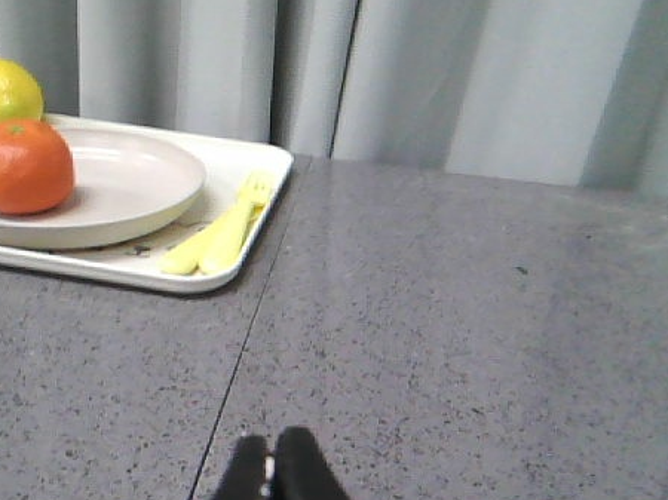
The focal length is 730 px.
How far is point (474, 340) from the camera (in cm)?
42.7
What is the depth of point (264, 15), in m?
0.648
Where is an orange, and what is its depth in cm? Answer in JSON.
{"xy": [18, 160], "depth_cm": 48.2}
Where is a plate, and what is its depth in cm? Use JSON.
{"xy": [137, 180], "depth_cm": 59.7}
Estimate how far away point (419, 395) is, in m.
0.375
